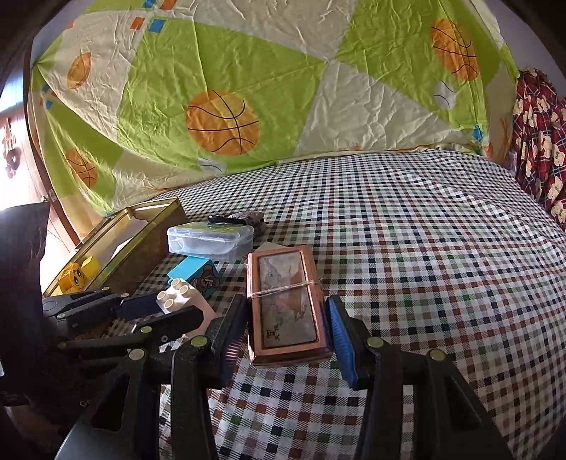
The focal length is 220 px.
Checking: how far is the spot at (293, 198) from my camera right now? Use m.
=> The spot at (293, 198) is at a depth of 0.314 meters.
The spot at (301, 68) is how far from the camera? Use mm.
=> The z-distance from the camera to the spot at (301, 68) is 304 millimeters.
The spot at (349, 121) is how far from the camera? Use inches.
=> The z-distance from the camera to the spot at (349, 121) is 14.3 inches.
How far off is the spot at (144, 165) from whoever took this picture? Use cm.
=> The camera sees the spot at (144, 165) at a depth of 45.7 centimeters.
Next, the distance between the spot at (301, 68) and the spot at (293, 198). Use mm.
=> The distance of the spot at (301, 68) from the spot at (293, 198) is about 257 millimeters.
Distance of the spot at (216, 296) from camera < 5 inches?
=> No.
